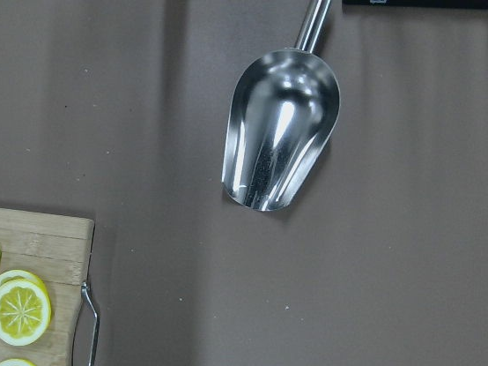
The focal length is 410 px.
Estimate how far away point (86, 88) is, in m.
0.429
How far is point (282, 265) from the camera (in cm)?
39.6
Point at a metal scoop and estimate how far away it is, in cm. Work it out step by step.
Location: (285, 105)
Edge pixels: (264, 210), (301, 26)
Size in pixels = √((301 − 264)² + (210 − 26)²) = 188 px
Physical size ≈ 17.0 cm
Distance = focal length × physical size ÷ size in pixels = 410 × 17.0 ÷ 188 = 37.1 cm
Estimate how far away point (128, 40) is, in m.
0.431
